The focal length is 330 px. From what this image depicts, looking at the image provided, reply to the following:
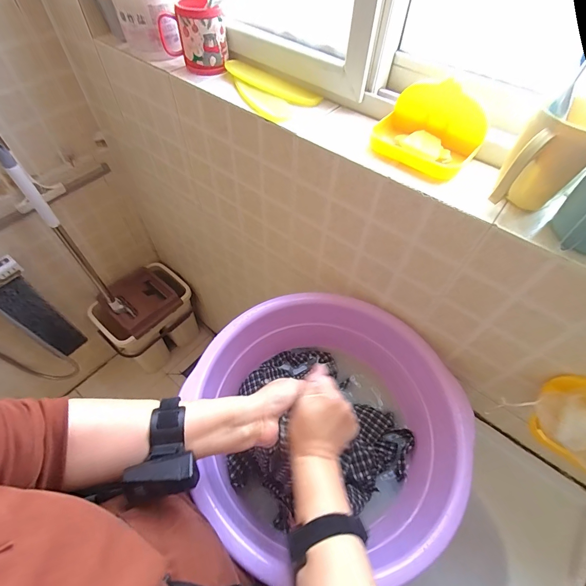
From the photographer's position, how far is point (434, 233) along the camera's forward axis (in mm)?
448

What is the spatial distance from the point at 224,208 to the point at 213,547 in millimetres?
648

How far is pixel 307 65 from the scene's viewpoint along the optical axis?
57.4 centimetres

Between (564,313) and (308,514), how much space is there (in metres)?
0.383

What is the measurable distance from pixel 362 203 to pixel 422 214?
0.091 m

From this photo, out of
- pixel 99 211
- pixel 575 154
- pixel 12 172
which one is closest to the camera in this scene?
pixel 575 154

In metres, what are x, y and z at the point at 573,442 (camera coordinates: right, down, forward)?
(0.355, 0.189, 0.413)

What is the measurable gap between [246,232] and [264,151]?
23.8cm

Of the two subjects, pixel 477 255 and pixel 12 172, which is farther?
pixel 12 172

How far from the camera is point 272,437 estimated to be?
0.412 m

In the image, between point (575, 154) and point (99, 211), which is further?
point (99, 211)

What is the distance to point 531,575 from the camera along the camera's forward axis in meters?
0.526

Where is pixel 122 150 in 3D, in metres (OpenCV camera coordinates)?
(-0.495, -0.414, 0.950)

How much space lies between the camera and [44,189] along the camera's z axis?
2.840 feet

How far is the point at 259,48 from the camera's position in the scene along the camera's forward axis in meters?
0.584

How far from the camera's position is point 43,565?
214 mm

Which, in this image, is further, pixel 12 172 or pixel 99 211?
pixel 99 211

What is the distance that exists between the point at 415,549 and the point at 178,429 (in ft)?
1.077

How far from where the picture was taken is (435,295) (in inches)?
20.24

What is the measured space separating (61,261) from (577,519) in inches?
54.37

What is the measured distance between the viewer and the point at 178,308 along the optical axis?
1236 millimetres

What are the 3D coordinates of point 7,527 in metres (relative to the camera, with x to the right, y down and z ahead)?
(-0.187, 0.154, 0.215)

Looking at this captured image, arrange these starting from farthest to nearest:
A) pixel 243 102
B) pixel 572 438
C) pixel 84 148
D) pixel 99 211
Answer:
pixel 99 211
pixel 84 148
pixel 243 102
pixel 572 438
